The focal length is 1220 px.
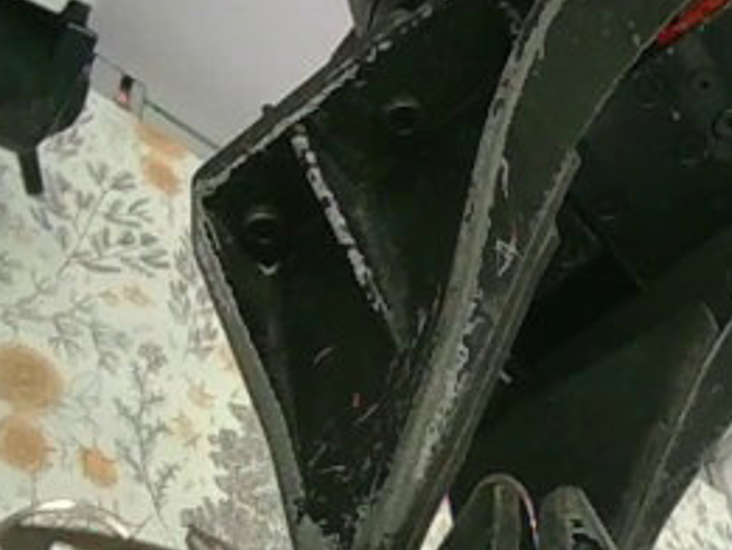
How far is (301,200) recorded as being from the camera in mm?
211

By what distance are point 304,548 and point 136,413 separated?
0.489m

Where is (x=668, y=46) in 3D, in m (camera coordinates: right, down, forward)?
(0.053, -0.040, 0.208)

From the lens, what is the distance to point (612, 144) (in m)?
0.216

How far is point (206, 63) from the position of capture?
0.907 meters

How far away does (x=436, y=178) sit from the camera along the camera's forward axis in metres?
0.203

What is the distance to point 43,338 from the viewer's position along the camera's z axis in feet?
2.070

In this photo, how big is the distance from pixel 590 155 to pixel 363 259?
2.09 inches

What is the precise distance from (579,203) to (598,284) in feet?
0.057

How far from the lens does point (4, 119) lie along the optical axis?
538 millimetres

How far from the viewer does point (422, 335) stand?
175mm

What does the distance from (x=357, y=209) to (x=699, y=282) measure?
0.207 feet

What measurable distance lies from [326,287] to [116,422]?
1.464 ft

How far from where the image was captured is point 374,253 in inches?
7.55

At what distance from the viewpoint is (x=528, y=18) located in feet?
0.592

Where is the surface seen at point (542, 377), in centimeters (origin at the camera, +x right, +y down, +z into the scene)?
(3.3, 1.9, 22.2)

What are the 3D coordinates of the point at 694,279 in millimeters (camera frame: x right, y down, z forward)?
(60, 1, 215)
